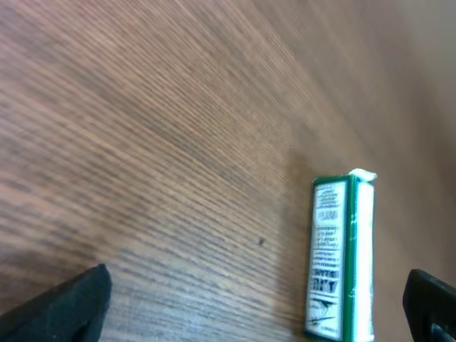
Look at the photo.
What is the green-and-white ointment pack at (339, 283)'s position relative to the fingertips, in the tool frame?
Right 45 millimetres; down 54 millimetres; forward 54 millimetres.

